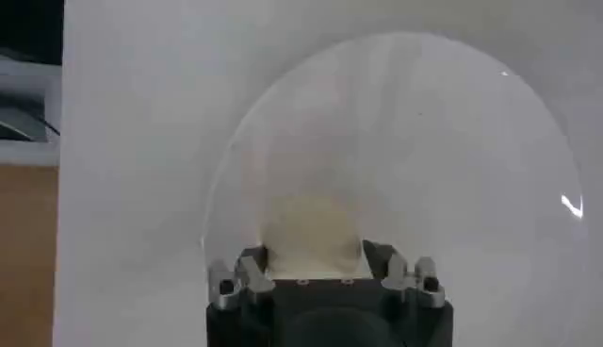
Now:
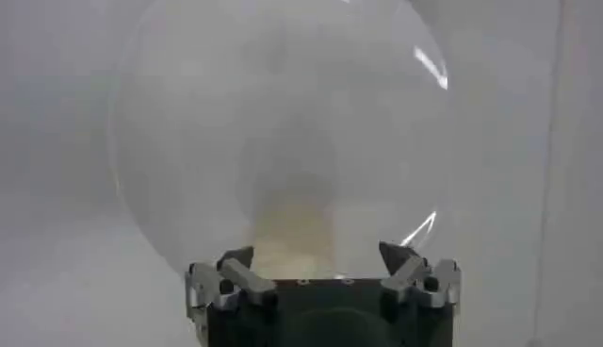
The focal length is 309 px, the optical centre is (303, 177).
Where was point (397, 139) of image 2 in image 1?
[511, 236]
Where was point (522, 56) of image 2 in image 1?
out of view
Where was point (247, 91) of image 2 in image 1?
[343, 191]
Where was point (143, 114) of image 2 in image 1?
[235, 224]
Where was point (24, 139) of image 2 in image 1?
[119, 250]
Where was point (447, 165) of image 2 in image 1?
[573, 265]
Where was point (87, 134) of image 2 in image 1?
[177, 243]
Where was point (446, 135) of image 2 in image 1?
[573, 231]
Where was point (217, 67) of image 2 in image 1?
[312, 167]
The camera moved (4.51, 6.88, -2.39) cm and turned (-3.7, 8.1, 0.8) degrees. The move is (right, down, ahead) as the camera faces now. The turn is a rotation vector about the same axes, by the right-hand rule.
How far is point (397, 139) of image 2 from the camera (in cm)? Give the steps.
Same point in image 1: (511, 236)
Lens distortion: small
Without the rotation = (511, 236) rotated by (3.7, -8.1, -0.8) degrees = (452, 209)
Parallax in y = 209 − 139 = 70 px
Pixels from centre = 209 − 177 = 32 px
Depth = (focal length × move down − pixels from centre × move ahead) ÷ parallax = (309 × 6.88 − 32 × (-2.39)) ÷ 70 = (2125.92 − (-76.48)) ÷ 70 = 2202.4 ÷ 70 = 31.5 cm
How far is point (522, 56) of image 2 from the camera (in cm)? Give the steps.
Same point in image 1: out of view, so can't triangulate
Estimated depth ≈ 35.5 cm
